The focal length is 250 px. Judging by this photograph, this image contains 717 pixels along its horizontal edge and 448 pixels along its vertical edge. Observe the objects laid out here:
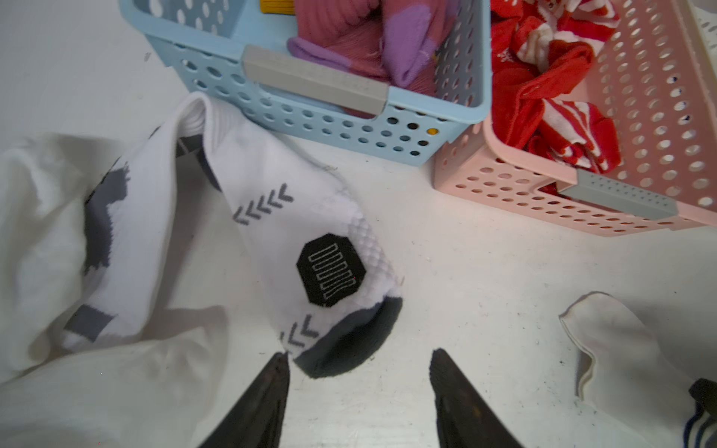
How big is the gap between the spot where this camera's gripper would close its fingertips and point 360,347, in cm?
6.5

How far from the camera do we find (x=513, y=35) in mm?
271

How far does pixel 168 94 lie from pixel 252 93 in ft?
0.306

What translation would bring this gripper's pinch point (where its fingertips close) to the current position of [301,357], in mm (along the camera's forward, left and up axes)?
(59, 34, -29)

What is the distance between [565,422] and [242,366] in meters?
0.249

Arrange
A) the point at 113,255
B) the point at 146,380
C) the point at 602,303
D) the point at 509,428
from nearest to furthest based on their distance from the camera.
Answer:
1. the point at 146,380
2. the point at 113,255
3. the point at 509,428
4. the point at 602,303

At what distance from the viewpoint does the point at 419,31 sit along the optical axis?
175 mm

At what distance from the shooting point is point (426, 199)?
227 mm

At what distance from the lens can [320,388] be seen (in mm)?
171

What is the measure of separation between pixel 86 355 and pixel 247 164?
0.417 ft

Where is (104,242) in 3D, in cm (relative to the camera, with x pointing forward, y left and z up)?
(16.1, 16.2, -1.4)

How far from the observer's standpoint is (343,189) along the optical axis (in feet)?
0.643

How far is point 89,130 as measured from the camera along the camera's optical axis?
0.609 ft

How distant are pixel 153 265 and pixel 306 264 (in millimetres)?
90

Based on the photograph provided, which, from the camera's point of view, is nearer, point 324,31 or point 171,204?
point 171,204

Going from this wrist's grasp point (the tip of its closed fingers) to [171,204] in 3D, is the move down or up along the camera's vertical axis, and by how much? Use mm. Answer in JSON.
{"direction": "up", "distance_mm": 58}

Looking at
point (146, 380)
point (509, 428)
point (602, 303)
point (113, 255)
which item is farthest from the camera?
point (602, 303)

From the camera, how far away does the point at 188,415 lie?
0.138 meters

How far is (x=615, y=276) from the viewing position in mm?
246

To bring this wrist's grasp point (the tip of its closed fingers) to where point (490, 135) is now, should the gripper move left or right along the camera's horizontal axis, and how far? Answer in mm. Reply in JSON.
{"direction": "right", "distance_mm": 80}

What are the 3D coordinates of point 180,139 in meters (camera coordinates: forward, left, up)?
(0.154, 0.108, 0.046)

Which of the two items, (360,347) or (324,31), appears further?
(324,31)

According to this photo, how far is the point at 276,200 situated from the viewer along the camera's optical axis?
0.603ft

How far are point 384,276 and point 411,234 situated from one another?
0.058 metres

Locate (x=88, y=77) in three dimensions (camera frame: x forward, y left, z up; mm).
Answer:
(196, 210, 104)

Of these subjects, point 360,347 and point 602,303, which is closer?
point 360,347

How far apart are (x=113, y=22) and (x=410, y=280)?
32.2 centimetres
